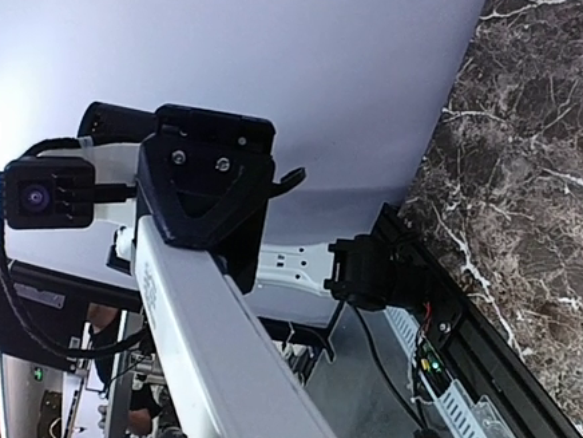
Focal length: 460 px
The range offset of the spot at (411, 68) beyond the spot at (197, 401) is 22.9 in.
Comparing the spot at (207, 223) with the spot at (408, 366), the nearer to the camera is the spot at (207, 223).
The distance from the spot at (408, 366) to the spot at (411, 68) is 17.7 in.
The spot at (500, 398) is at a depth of 16.9 in.
